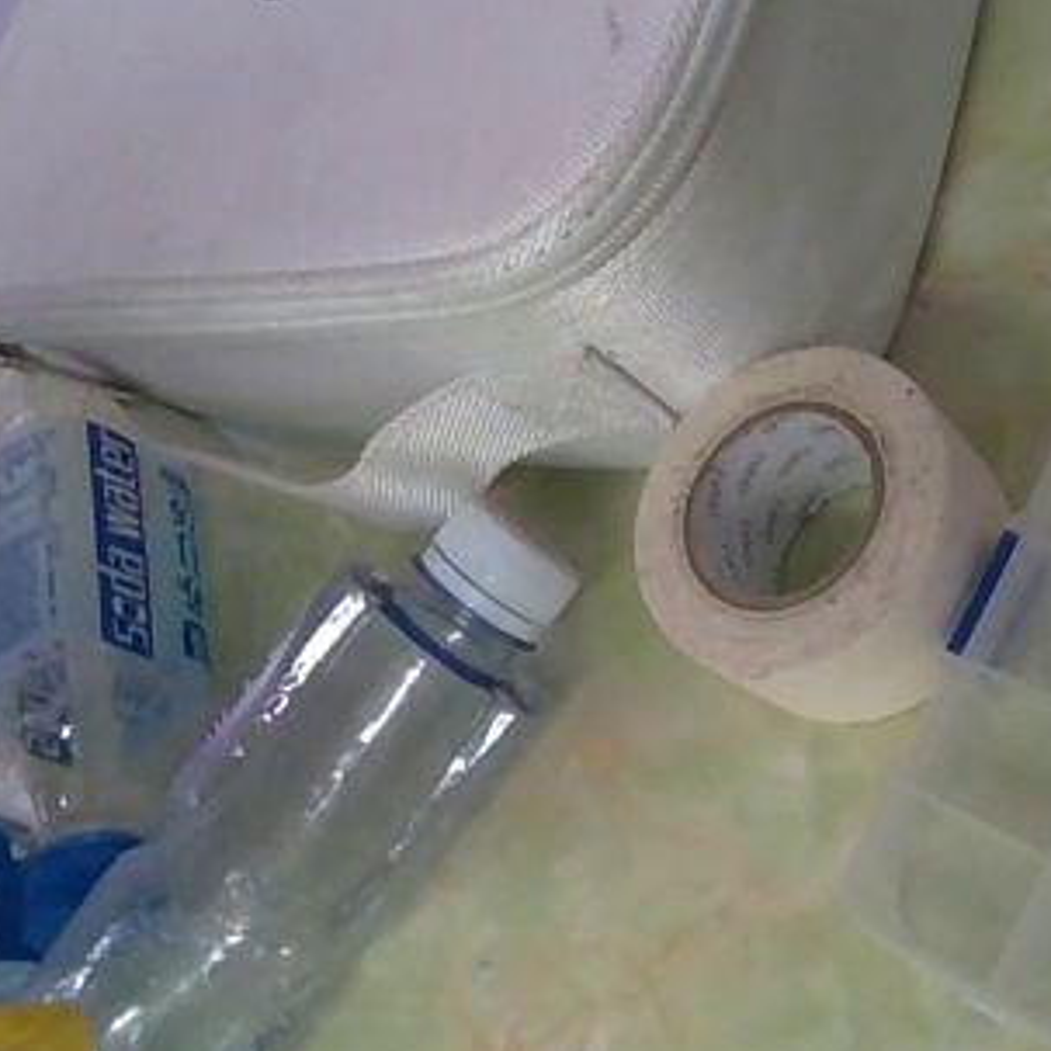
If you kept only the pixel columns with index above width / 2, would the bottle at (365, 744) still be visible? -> No
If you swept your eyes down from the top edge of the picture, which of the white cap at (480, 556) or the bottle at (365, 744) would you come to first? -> The white cap
